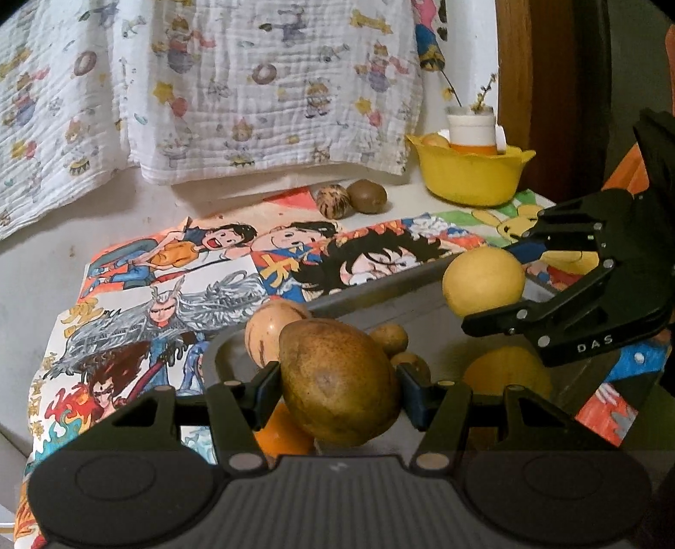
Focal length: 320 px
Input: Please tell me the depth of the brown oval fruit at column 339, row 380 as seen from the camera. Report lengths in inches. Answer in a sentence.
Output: The brown oval fruit at column 339, row 380 appears at a camera distance of 4.7 in.
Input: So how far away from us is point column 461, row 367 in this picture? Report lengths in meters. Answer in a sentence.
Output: Point column 461, row 367 appears at a camera distance of 0.216 m.
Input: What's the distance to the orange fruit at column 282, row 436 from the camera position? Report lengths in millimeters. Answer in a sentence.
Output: From the viewpoint of this photo, the orange fruit at column 282, row 436 is 146 mm away.
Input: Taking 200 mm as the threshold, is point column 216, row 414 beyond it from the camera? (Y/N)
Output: N
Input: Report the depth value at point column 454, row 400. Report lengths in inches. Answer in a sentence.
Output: In this image, the depth of point column 454, row 400 is roughly 3.5 in.
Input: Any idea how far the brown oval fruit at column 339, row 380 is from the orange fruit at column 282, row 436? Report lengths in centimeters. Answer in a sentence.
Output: Taking depth into account, the brown oval fruit at column 339, row 380 and the orange fruit at column 282, row 436 are 5.7 cm apart.
